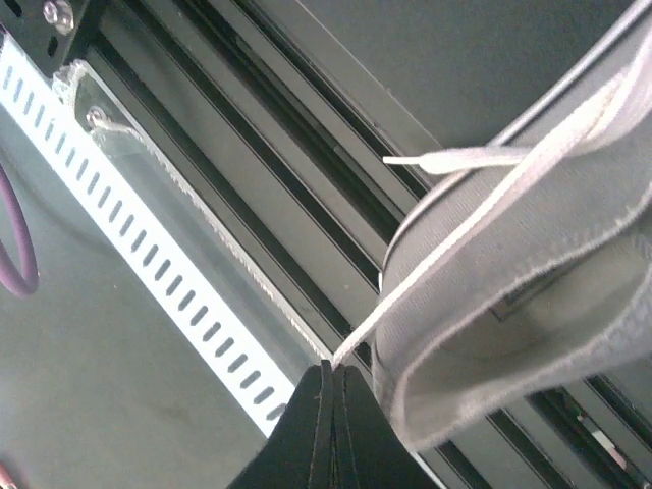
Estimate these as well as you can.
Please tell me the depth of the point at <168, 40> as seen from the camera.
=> Roughly 187 mm.
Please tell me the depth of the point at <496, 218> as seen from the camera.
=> Roughly 110 mm.
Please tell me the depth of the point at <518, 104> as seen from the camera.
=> Roughly 137 mm.
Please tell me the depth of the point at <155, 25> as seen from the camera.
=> Roughly 188 mm.
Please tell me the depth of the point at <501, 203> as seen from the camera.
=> Roughly 109 mm.
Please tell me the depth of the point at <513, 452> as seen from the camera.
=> Roughly 165 mm.
